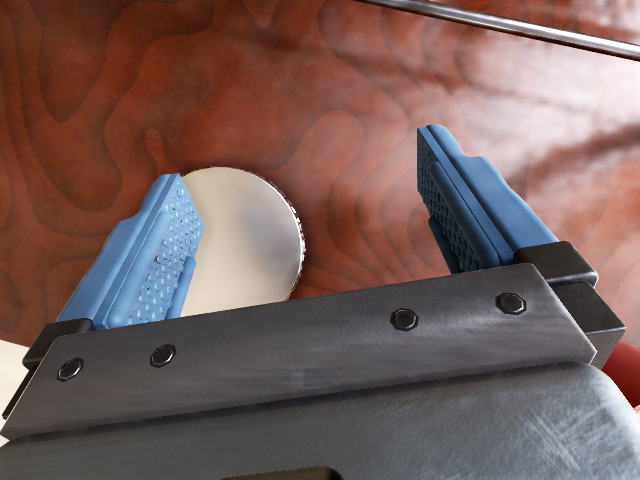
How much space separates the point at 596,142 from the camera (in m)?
0.193

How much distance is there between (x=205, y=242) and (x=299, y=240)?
51 millimetres

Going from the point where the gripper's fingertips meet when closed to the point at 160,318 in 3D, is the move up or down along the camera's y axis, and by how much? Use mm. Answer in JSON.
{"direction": "down", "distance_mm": 50}

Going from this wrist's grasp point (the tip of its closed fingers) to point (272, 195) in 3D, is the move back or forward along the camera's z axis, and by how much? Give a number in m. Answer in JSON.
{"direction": "forward", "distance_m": 0.042}

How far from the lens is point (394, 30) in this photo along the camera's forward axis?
0.642 ft

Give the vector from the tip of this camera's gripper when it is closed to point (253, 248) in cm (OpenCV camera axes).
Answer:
(-2.8, 3.0, 4.4)

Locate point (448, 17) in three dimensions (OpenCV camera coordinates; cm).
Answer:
(5.6, -9.7, 15.7)

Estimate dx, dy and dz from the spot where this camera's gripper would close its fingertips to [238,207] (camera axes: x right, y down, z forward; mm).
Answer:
(-36, 7, 43)

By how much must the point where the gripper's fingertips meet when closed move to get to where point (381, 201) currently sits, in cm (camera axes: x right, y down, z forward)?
(4.2, 0.4, 5.0)

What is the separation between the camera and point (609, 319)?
0.066m

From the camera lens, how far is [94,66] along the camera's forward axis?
0.678 feet

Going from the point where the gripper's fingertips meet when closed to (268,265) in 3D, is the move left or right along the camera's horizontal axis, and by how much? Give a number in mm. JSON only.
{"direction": "left", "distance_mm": 20}

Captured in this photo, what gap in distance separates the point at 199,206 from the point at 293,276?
0.208ft

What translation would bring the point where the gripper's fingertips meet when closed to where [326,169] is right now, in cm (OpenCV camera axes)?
(1.1, -1.4, 5.1)

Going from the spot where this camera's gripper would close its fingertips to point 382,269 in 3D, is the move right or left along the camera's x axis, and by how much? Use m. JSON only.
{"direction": "right", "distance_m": 0.043}

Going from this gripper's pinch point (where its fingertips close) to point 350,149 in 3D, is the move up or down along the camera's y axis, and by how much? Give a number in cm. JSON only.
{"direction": "up", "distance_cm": 2.5}

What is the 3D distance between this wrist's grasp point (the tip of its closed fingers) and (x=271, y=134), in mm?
65

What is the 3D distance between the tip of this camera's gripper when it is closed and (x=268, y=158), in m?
0.061

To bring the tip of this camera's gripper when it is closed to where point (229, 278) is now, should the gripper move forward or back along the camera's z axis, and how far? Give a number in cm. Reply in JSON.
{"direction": "forward", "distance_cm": 4.6}

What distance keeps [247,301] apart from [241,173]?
6.9cm
